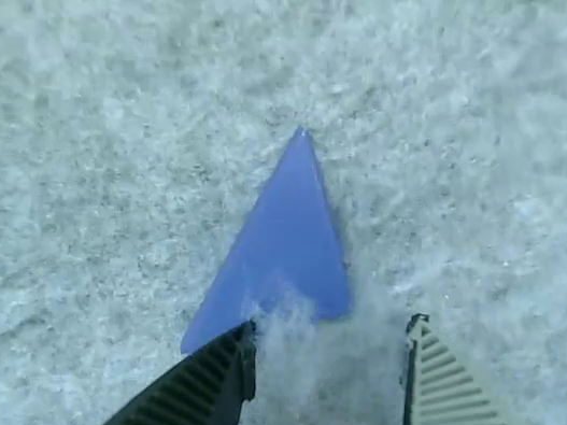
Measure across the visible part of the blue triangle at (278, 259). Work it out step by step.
Physical span ≈ 3.3 cm
Edges: (237, 237), (352, 298)
Span in the image = √((352 − 237)² + (298 − 237)²) = 130 px
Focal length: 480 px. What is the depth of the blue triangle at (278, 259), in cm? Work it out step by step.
Depth = focal length × physical span ÷ span in the image = 480 × 3.3 ÷ 130 = 12.2 cm
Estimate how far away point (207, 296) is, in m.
0.126
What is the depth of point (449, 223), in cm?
11.9
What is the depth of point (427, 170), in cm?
11.3
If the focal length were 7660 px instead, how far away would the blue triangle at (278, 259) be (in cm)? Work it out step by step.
Depth = focal length × physical span ÷ span in the image = 7660 × 3.3 ÷ 130 = 194.4 cm
